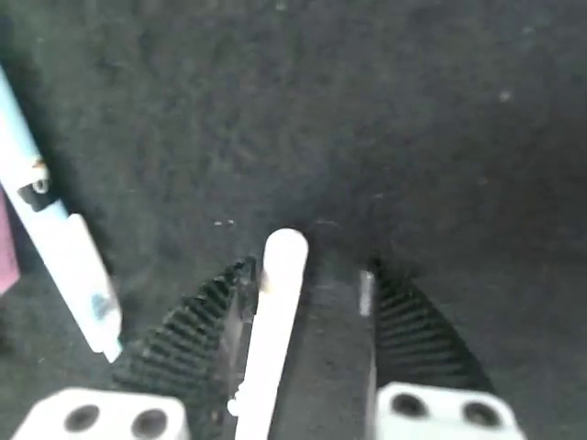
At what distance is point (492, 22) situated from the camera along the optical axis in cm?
8.8

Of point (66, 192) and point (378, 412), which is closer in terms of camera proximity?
point (378, 412)

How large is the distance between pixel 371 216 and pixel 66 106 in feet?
0.279

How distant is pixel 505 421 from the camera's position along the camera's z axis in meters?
0.074

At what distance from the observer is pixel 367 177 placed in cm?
11.0

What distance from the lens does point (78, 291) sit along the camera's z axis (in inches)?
5.29

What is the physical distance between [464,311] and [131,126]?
0.366ft

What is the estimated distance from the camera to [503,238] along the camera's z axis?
0.379 ft

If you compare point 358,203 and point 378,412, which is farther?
point 358,203

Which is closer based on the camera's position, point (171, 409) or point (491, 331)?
point (171, 409)

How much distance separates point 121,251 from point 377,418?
92 millimetres

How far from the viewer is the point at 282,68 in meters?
0.097

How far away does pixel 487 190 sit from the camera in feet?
0.355

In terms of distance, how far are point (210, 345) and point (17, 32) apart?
8.6 centimetres

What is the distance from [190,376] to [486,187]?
85 millimetres

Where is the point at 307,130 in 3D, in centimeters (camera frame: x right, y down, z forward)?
(0.5, -2.1, 10.4)

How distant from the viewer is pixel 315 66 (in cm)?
9.6

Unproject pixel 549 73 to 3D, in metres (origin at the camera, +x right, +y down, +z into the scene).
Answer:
(0.058, -0.031, 0.092)

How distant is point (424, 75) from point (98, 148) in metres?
0.085

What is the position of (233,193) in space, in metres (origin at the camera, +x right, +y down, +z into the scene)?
(-0.015, -0.006, 0.116)

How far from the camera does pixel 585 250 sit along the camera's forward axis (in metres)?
0.115
